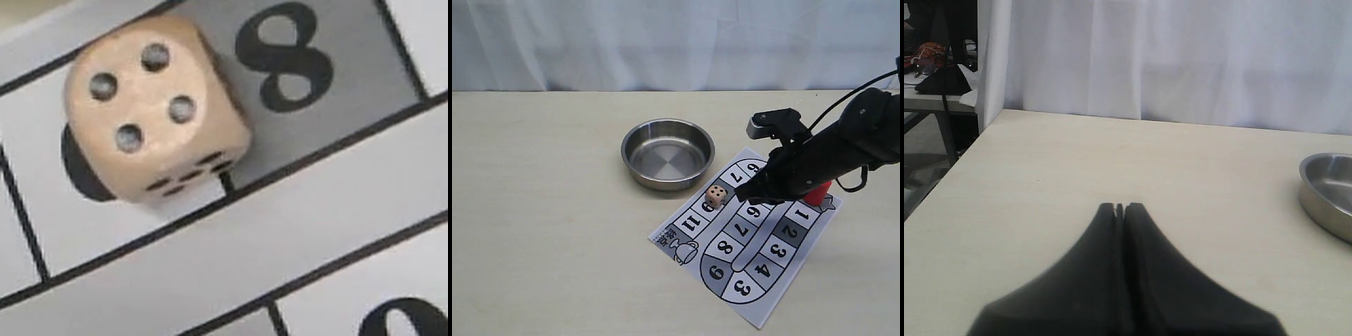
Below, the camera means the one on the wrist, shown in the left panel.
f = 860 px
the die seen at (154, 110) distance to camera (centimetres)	16.3
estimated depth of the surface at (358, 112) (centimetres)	18.4
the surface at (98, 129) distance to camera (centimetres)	16.5
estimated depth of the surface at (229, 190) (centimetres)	18.7
